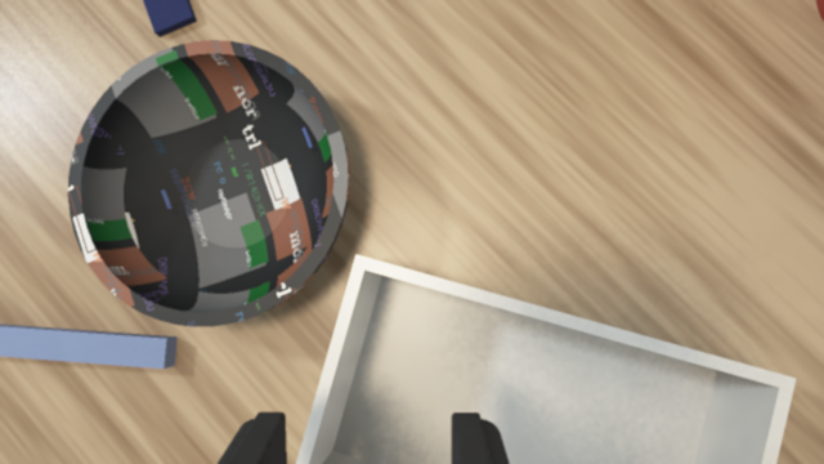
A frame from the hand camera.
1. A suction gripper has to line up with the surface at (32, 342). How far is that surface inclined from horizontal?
About 0 deg.
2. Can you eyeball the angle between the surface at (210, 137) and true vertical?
About 62 deg.
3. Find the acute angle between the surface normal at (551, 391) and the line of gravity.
About 0 deg.
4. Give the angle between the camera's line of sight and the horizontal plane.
About 83 deg.
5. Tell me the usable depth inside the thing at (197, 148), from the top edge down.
About 1.0 in.
